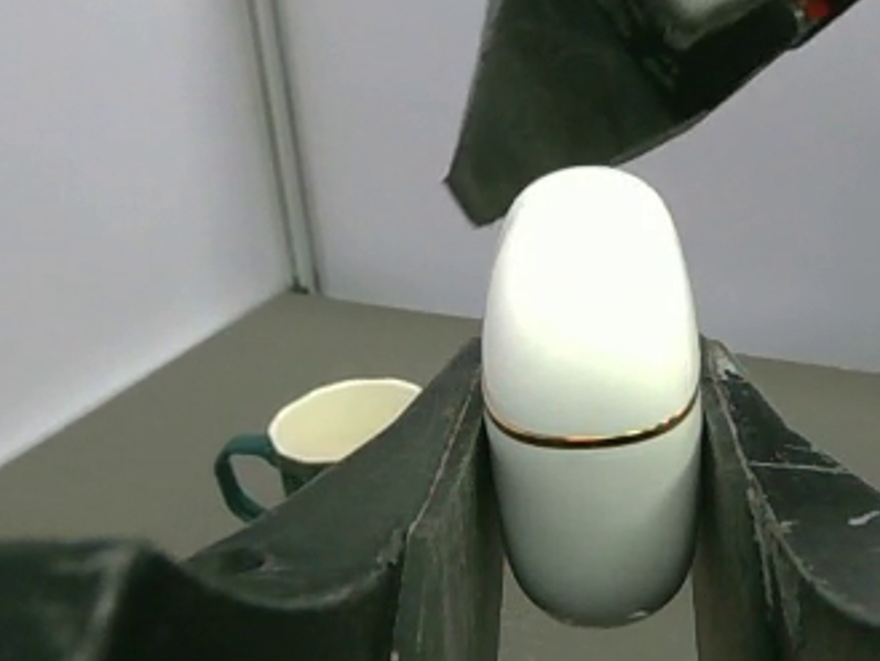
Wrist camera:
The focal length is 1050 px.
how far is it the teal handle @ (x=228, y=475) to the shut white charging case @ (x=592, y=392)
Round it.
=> Approx. 51 cm
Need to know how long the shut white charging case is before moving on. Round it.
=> Approx. 5 cm
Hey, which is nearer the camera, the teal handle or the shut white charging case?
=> The shut white charging case
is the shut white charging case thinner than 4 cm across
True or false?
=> True
